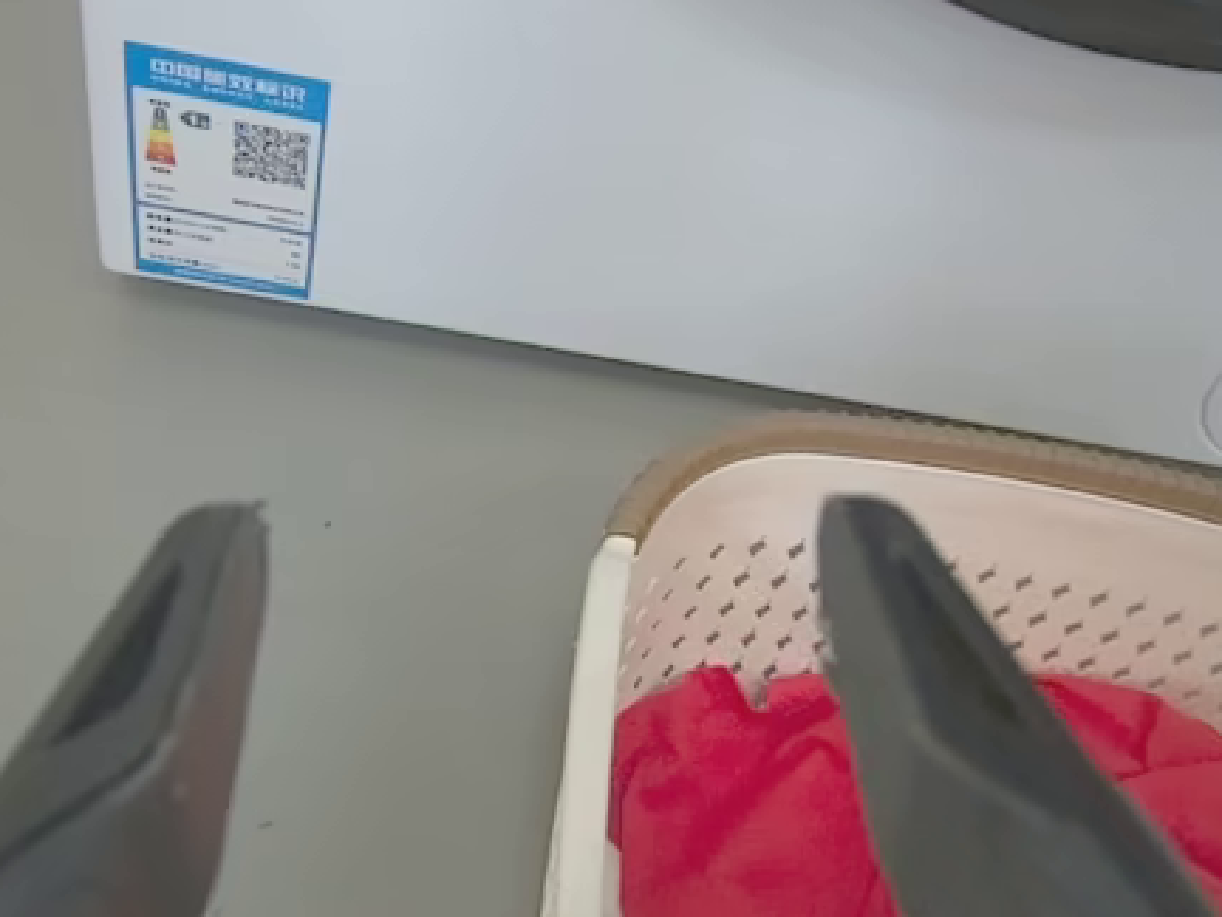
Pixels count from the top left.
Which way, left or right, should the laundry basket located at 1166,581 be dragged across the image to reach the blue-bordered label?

left

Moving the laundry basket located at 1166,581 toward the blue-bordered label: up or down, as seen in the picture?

up

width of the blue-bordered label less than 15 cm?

yes

